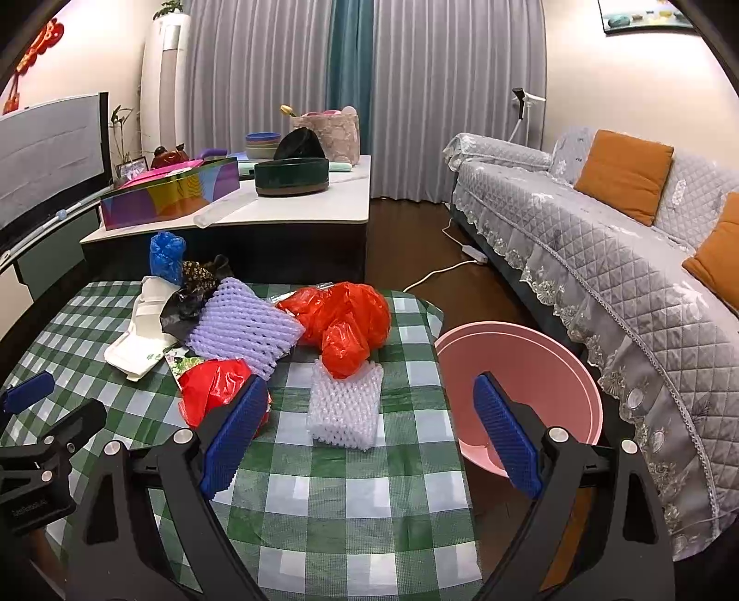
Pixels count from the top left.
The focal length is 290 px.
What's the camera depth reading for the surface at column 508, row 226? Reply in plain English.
Looks like 92.5cm.
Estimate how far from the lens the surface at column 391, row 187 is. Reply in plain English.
About 210.2cm from the camera.
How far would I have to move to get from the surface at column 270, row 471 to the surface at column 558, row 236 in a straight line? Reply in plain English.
Somewhere around 80.1cm.
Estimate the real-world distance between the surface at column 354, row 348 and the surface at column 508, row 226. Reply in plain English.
It comes to 92.8cm.
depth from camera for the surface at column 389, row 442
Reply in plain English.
Estimated at 20.7cm.
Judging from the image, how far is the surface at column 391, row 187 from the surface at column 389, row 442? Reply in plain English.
Straight line: 216.1cm.
